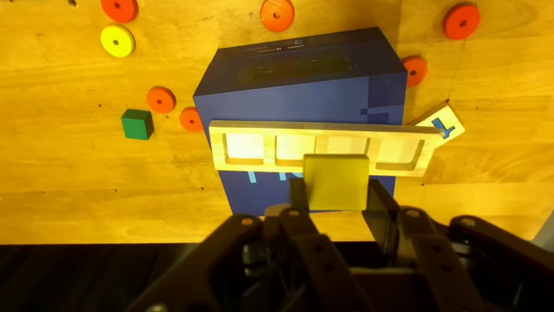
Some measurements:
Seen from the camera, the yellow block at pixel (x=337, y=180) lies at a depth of 16.2cm.
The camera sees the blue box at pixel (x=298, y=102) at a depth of 29.0cm.
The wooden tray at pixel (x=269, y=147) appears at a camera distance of 31.0cm.
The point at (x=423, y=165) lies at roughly 31.4cm from the camera.
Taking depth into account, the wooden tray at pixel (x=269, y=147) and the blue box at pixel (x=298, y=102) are 5.3cm apart.
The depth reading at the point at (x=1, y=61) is 40.7cm.
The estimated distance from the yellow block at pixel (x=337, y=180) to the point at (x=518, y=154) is 44.3cm.
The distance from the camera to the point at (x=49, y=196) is 56.0cm.
